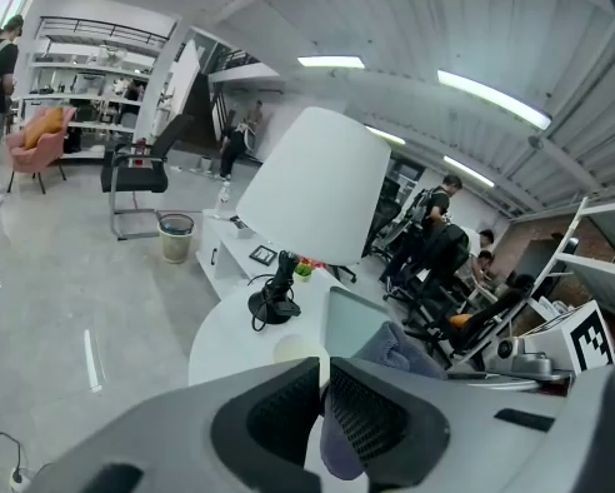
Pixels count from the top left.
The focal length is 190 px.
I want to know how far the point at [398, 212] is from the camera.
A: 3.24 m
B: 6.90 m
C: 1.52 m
C
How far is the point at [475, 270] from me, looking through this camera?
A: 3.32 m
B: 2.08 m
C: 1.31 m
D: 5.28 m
B
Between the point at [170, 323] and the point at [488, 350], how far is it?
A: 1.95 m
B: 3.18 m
B
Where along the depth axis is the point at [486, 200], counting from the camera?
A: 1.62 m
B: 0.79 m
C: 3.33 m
C
